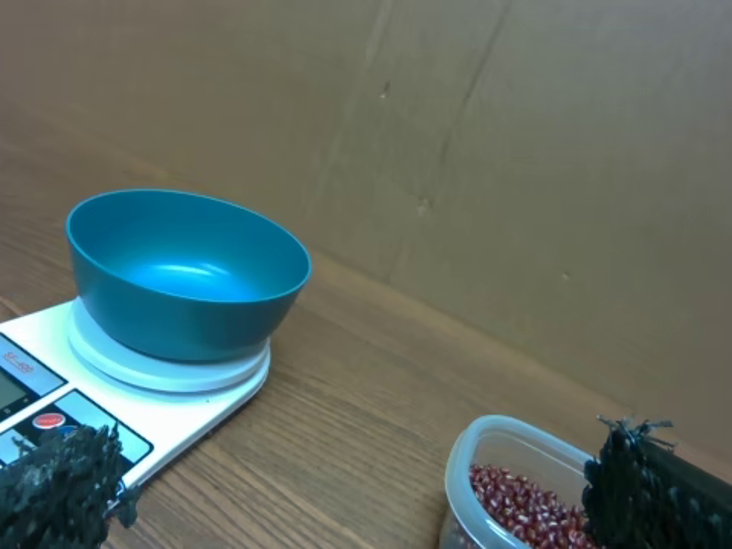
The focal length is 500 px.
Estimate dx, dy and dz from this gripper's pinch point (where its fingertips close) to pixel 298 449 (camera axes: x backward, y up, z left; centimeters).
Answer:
(-25.4, -8.9, 4.7)

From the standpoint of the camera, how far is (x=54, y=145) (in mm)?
689

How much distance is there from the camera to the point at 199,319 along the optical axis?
292mm

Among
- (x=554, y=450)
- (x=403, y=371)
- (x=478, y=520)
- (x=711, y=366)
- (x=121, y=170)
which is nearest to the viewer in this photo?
(x=478, y=520)

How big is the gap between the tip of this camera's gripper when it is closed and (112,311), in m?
0.253

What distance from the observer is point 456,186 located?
0.603 metres

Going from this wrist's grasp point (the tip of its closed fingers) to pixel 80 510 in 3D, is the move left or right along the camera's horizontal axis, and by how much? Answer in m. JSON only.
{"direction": "left", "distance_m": 0.047}

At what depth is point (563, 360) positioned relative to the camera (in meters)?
0.603

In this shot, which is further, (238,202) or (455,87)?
(238,202)

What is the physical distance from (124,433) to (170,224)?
7.30 inches

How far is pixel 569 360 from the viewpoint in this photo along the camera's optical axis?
60.1cm

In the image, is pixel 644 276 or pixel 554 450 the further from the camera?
pixel 644 276

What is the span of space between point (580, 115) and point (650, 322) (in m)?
0.245

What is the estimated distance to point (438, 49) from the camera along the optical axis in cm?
57.5

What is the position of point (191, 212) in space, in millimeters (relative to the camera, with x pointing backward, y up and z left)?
(-416, 52, 147)

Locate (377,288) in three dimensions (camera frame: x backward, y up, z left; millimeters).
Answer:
(-637, -18, -15)

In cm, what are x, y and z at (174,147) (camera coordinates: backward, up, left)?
(-74.2, 19.3, 28.9)

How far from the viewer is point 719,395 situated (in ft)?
1.801

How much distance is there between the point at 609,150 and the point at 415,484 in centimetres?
40.5

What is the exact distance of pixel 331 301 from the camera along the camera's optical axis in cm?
56.5

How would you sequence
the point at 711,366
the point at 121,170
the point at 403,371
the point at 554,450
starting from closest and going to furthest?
the point at 554,450 → the point at 403,371 → the point at 711,366 → the point at 121,170

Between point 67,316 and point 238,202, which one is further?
point 238,202

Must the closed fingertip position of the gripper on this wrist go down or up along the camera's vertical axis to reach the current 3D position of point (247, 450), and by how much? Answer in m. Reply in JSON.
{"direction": "down", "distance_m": 0.084}

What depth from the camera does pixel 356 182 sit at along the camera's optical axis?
650 millimetres

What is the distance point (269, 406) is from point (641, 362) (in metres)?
0.437

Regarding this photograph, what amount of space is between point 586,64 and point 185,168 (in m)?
0.556

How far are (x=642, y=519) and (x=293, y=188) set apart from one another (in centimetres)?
64.0
